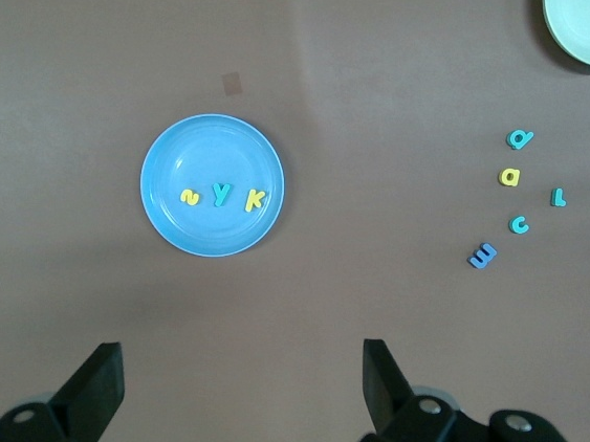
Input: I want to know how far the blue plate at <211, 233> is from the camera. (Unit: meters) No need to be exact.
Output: 0.59
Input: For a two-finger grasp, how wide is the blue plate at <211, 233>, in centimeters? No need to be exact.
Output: 20
